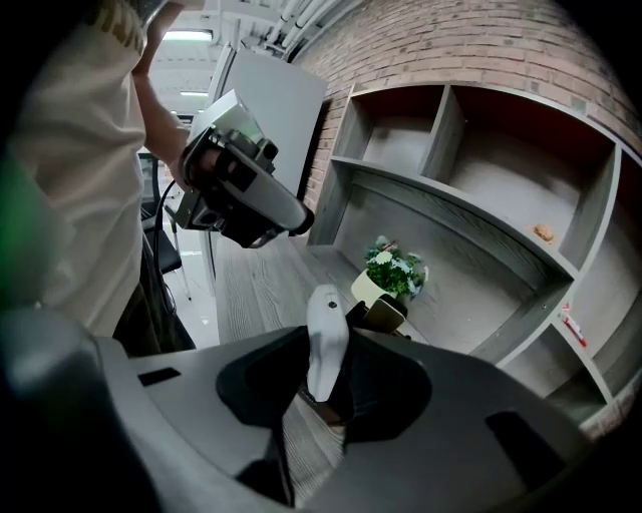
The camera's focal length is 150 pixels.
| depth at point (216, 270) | 358 millimetres |
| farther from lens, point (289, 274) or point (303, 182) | point (303, 182) |
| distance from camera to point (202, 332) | 766 millimetres |
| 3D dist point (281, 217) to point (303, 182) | 959 millimetres |
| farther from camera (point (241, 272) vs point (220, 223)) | point (241, 272) |
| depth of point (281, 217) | 113 millimetres |
